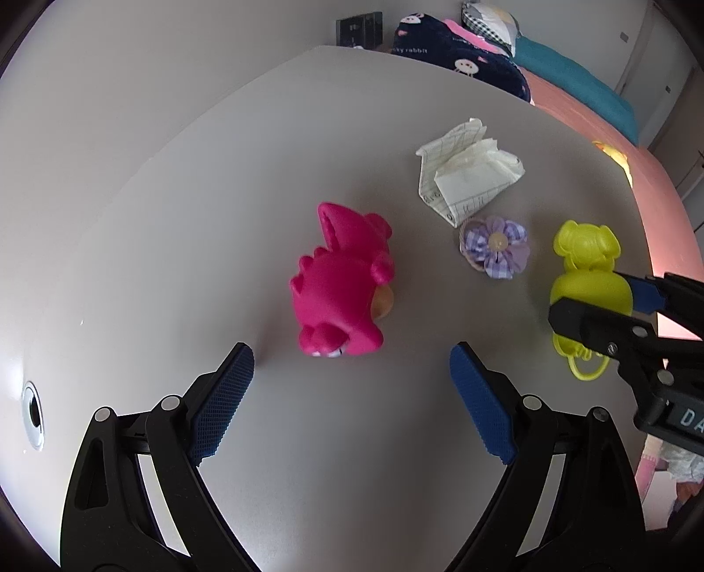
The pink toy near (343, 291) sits 93 mm from the camera.
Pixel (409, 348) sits 121 mm from the camera.
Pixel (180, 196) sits 161 mm from the camera.
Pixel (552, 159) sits 190 mm from the camera.
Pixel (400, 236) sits 146 mm from the camera.
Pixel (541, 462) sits 44 mm from the camera.
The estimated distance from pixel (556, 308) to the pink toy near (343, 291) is 95 mm.
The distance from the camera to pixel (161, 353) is 115 mm.
